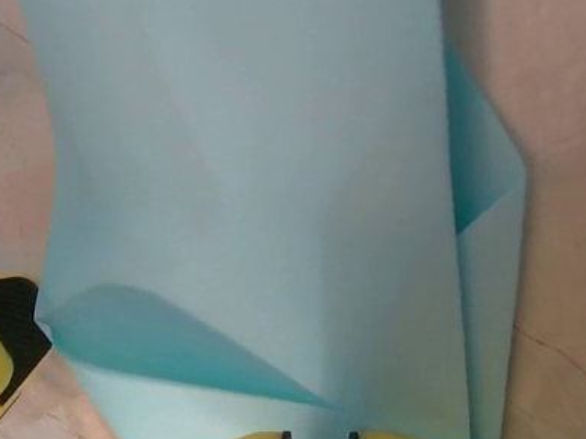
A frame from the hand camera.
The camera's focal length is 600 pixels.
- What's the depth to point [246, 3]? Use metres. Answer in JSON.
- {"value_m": 0.082}
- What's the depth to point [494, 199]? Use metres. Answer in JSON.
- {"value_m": 0.068}
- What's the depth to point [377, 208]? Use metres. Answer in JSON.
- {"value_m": 0.078}
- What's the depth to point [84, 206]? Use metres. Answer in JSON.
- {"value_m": 0.128}
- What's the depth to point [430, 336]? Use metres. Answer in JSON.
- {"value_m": 0.079}
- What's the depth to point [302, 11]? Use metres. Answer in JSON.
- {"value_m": 0.076}
